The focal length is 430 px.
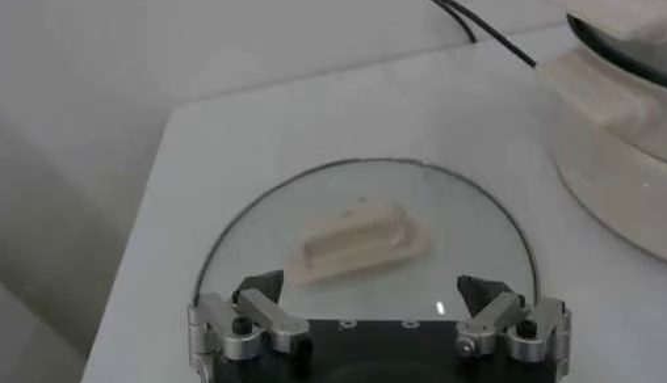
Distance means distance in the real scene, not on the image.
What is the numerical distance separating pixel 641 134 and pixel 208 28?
0.496 m

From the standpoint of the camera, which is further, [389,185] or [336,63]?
[336,63]

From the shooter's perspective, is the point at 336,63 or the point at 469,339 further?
the point at 336,63

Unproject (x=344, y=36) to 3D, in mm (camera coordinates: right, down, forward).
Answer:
(16, -215, 589)

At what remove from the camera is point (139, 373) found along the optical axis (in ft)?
1.099

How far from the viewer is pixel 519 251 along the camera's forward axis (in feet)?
1.128

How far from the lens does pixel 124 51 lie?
564mm

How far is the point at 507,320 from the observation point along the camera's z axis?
16.4 cm

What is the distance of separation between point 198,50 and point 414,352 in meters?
0.533

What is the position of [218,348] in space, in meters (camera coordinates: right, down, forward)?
(-0.042, 0.057, 0.161)

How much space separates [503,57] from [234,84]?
0.375 metres

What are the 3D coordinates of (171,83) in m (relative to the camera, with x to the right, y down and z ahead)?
(-0.224, -0.150, 0.599)

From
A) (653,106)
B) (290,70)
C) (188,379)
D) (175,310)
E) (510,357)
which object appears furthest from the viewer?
(290,70)

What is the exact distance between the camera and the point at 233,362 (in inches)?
5.99

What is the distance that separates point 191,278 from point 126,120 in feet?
1.116

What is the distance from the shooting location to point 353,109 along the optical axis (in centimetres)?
53.6

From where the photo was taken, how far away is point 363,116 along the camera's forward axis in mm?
523

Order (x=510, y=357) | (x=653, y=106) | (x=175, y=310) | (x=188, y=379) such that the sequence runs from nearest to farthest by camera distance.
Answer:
(x=510, y=357) → (x=653, y=106) → (x=188, y=379) → (x=175, y=310)

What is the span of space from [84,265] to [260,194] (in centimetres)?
52.8

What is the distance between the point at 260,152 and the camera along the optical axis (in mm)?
504

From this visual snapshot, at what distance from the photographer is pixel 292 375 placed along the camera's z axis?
0.144 meters

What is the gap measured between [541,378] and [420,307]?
7.40 inches

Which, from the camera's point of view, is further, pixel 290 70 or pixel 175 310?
pixel 290 70
